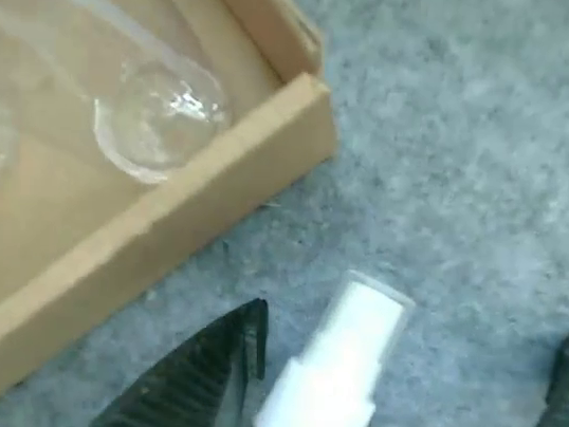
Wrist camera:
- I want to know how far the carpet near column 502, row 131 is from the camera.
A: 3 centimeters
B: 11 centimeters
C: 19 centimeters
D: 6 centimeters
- B
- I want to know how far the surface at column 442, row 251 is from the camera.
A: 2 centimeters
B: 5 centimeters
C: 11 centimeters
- C
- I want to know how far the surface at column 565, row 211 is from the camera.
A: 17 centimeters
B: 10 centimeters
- B
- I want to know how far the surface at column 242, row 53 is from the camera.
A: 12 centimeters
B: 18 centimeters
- A
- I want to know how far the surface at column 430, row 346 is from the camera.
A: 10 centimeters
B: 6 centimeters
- A
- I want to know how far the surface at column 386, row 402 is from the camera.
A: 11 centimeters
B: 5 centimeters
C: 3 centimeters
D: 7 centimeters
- A
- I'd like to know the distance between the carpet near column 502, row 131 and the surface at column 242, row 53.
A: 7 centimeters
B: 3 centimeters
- A
